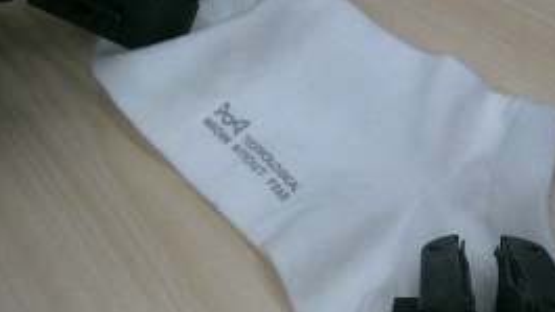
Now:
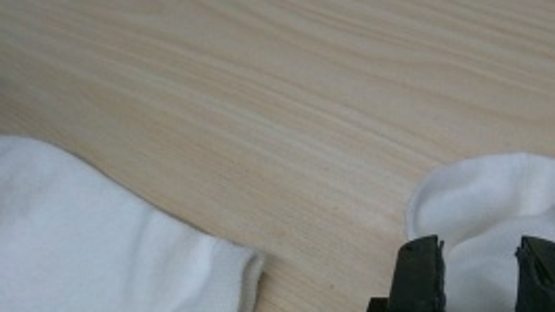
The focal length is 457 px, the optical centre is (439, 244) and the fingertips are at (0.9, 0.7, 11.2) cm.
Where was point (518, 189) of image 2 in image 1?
out of view
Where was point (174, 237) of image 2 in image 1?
[469, 86]
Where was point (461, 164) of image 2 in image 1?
out of view
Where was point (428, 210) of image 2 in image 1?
out of view
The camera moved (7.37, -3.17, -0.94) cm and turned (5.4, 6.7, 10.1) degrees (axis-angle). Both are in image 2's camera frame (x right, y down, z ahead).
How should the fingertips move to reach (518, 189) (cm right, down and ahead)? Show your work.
Same point in image 1: out of view, so can't triangulate
Depth ≈ 14.5 cm
Right of the camera = (x − centre x) × depth ÷ focal length = (518 − 439) × 14.5 ÷ 457 = 2.5 cm
Down from the camera = (y − centre y) × depth ÷ focal length = (189 − 244) × 14.5 ÷ 457 = -1.7 cm
Offset = (right, down, depth) − fingertips = (2.5, -1.7, 14.5) − (0.9, 0.7, 11.2) = (1.6, -2.4, 3.3) cm
Between the fingers? no
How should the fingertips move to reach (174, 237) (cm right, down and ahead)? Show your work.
Same point in image 1: (469, 86)
Lens distortion: small
Corrected for the turn = (469, 86) rotated by (-5.4, -6.7, -10.1) degrees = (392, 134)
Parallax in x = 392 − 174 = 218 px
Pixels from centre = 392 − 439 = -47 px
Depth = (focal length × move right − pixels from centre × move ahead) ÷ parallax = (457 × 7.37 − (-47) × (-0.94)) ÷ 218 = (3368.09 − 44.18) ÷ 218 = 3323.91 ÷ 218 = 15.2 cm
Right of the camera = (x − centre x) × depth ÷ focal length = (174 − 439) × 15.2 ÷ 457 = -8.8 cm
Down from the camera = (y − centre y) × depth ÷ focal length = (237 − 244) × 15.2 ÷ 457 = -0.2 cm
Offset = (right, down, depth) − fingertips = (-8.8, -0.2, 15.2) − (0.9, 0.7, 11.2) = (-9.7, -0.9, 4.0) cm
Between the fingers? no
